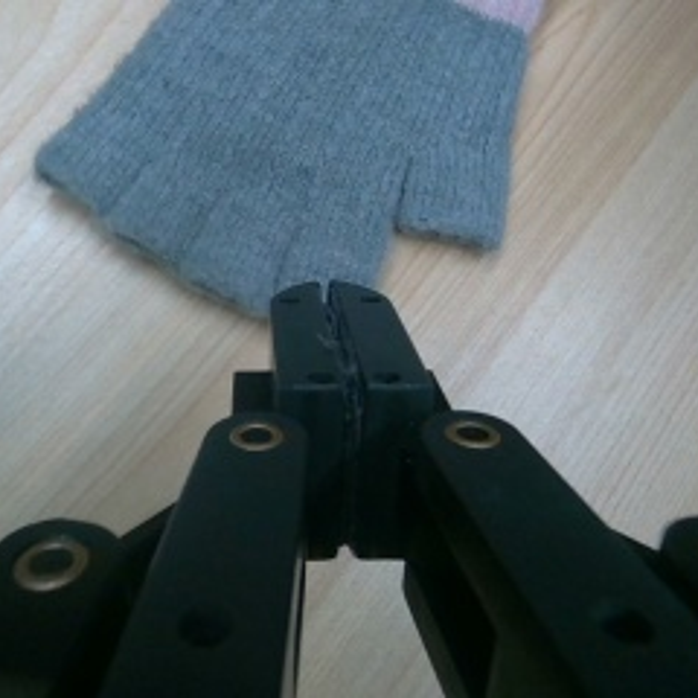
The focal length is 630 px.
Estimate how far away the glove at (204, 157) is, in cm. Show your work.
True size ≈ 12.7 cm
Opposite edges: (39, 157), (507, 157)
Size in the image = 507 - 39 = 468 px
Distance = focal length × true size / size in the image = 630 × 12.7 / 468 = 17.1 cm
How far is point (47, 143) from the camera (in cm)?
16.2
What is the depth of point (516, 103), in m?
0.18
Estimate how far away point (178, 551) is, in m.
0.06
